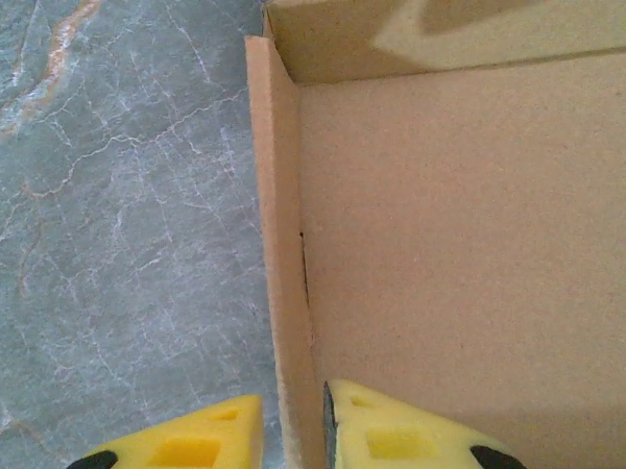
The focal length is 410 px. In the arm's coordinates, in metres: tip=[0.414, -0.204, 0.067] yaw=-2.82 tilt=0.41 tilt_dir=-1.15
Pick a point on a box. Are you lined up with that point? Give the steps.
Box: at (443, 203)
Where the gripper would land: (294, 385)
Gap right in the picture ~ 0.049 m
Gap up in the picture ~ 0.048 m
Picture right, in the arm's axes = (cos(yaw), sin(yaw)) = (cos(-2.82), sin(-2.82)) = (-0.949, -0.316)
Picture up, in the arm's axes = (-sin(yaw), cos(yaw)) = (0.316, -0.949)
Move = gap right * picture right + gap up * picture up = 0.049 * (-0.949, -0.316) + 0.048 * (0.316, -0.949) = (-0.031, -0.061) m
New position = tip + move = (0.414, -0.204) + (-0.031, -0.061) = (0.383, -0.265) m
Distance to move = sqrt((-0.031)**2 + (-0.061)**2) = 0.068 m
Lined up (within 0.02 m)? 0.068 >= 0.02, so no
